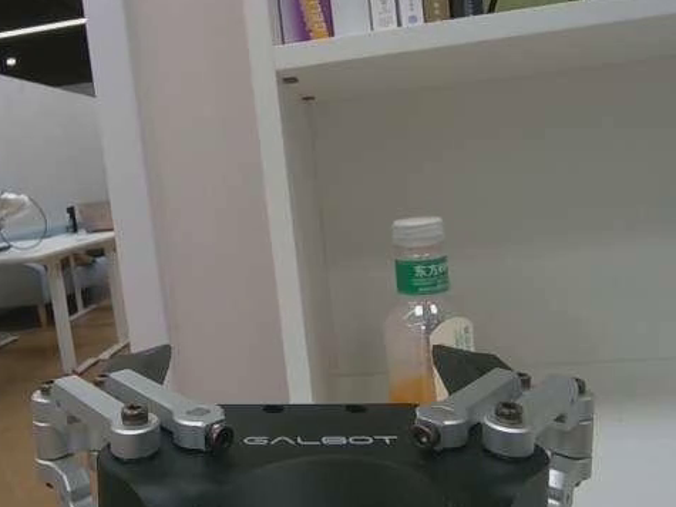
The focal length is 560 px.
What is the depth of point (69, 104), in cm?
584.0
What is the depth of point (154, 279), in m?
0.708
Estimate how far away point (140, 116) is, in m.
0.696
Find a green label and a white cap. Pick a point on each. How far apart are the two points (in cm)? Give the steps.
Green label: at (419, 276), depth ≈ 43.1 cm
White cap: at (416, 232), depth ≈ 43.1 cm
Offset in the image plane ≈ 3.4 cm
Depth offset = 43.1 − 43.1 = 0.0 cm
Straight-line distance = √(offset in the image plane² + depth offset²) = √(3.4² + 0.0²) = 3.4 cm
